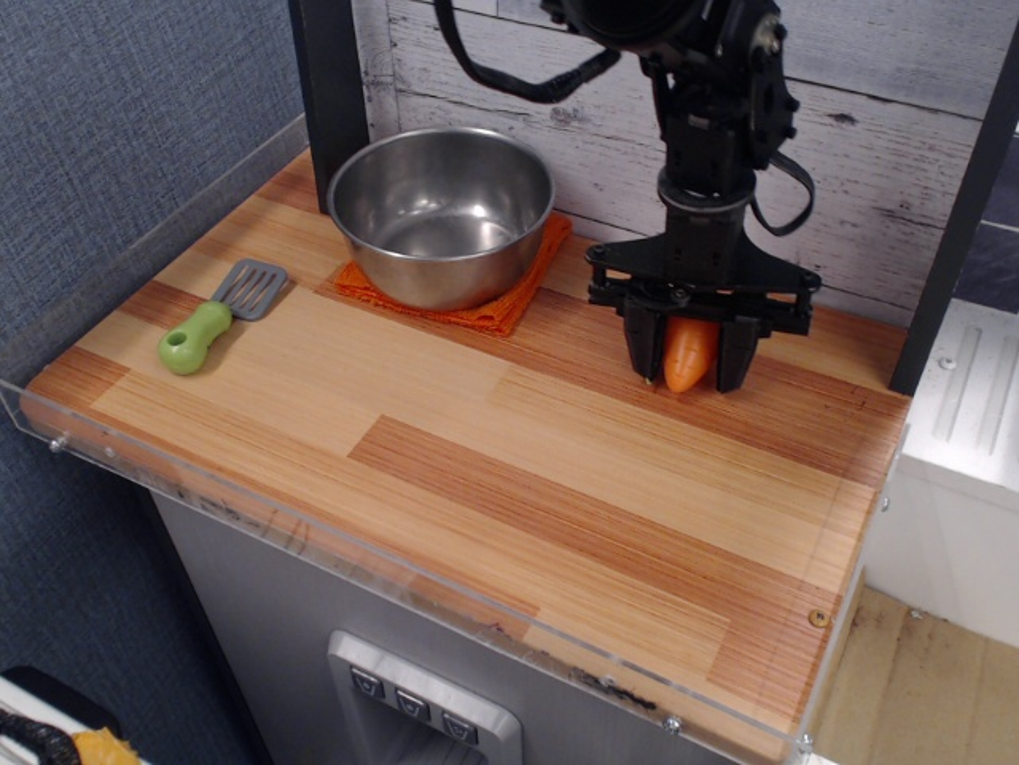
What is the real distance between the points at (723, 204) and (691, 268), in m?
0.040
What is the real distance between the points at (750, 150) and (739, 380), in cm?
12.3
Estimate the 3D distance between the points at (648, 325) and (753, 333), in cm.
4.8
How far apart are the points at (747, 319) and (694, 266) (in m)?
0.035
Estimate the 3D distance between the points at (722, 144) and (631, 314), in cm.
10.0
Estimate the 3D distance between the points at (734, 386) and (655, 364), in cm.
3.9
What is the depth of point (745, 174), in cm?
39.3
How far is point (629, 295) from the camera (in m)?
0.443
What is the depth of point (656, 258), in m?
0.437
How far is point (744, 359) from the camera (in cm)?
44.4
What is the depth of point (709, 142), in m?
0.372
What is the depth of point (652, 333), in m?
0.450
